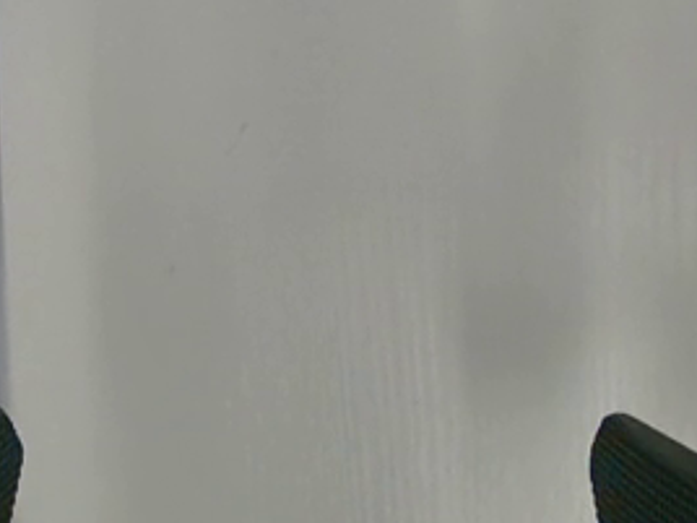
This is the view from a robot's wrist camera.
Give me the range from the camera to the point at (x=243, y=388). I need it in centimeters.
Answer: 32.4 cm
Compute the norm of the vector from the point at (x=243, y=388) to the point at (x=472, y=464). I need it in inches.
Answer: 3.1 in
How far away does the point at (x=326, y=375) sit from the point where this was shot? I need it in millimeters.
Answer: 312 mm
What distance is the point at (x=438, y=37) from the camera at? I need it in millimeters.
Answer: 295 mm
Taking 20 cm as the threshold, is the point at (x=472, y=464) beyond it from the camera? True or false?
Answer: True
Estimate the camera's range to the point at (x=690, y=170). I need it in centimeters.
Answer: 26.8 cm
